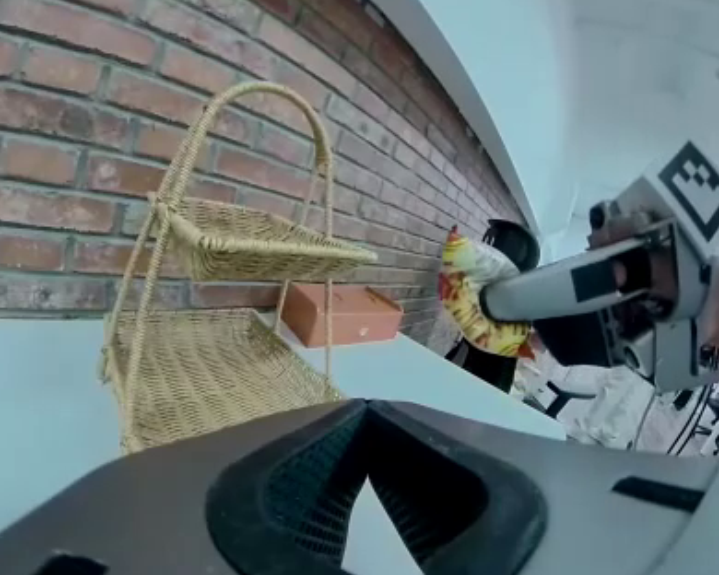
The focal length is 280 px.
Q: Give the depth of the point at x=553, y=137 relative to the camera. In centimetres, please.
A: 143.8cm
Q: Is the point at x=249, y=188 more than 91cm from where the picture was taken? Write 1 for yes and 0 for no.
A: 0
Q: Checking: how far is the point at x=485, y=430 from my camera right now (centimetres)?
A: 8.1cm
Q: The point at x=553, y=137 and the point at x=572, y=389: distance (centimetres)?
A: 154.6cm
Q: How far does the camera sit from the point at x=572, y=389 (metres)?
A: 0.857m
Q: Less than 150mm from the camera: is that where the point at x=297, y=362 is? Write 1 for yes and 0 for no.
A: 0
